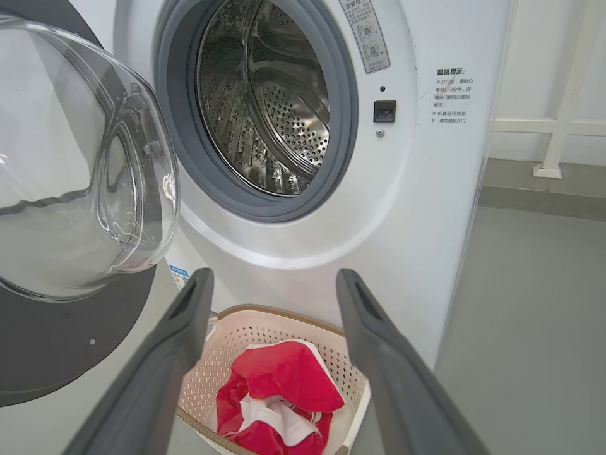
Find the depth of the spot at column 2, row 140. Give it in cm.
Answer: 19.5
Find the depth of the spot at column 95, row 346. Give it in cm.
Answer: 31.3
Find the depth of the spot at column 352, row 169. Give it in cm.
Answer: 37.1
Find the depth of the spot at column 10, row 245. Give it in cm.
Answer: 20.2
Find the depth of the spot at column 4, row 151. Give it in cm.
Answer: 19.6
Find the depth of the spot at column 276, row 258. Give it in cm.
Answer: 52.2
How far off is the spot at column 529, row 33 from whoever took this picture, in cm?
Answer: 88.7
